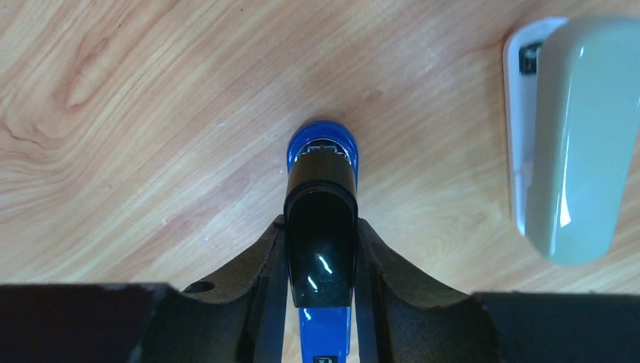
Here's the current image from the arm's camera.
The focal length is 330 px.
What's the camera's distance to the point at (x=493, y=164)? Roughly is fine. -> ~17 centimetres
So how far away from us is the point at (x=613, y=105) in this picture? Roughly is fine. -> ~11 centimetres
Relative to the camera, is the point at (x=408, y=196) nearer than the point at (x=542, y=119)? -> no
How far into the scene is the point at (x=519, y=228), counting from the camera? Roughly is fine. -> ~17 centimetres
